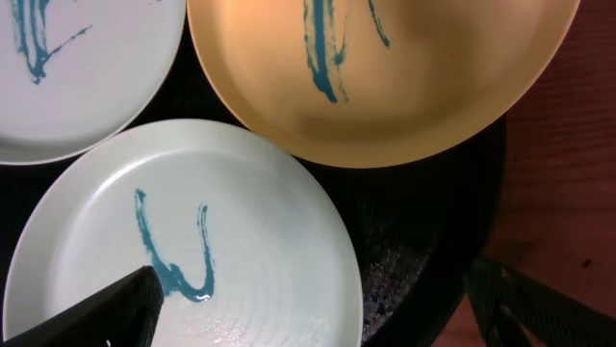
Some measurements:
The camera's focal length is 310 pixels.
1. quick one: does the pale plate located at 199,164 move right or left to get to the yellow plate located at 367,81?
right
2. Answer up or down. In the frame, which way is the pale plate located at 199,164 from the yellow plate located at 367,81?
down
